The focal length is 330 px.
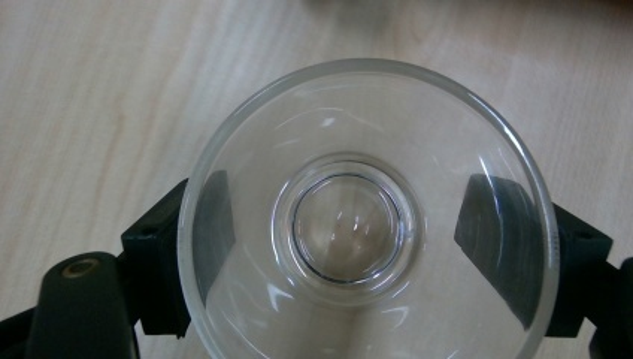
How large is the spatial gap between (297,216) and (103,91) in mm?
119

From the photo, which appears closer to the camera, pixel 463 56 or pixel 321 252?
pixel 321 252

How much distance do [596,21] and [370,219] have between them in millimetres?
146

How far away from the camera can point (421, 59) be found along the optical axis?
157 mm

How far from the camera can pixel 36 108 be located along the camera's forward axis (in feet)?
0.536

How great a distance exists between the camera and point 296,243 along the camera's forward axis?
13.3cm

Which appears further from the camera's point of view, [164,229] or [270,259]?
[270,259]

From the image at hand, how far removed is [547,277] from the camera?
69 millimetres

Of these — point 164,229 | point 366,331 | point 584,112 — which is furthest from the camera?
point 584,112

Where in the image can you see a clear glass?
(366, 217)

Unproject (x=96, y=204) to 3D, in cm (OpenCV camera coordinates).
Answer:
(-10.8, 1.2, 15.8)

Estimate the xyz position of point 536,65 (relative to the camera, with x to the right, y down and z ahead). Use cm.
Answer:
(10.5, -5.5, 15.4)

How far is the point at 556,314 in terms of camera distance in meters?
0.070

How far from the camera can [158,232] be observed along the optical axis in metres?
0.067

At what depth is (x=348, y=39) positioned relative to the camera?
6.26 inches

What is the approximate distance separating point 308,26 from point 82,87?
0.389ft

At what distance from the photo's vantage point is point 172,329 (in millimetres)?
70

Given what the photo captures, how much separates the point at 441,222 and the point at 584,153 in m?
0.085
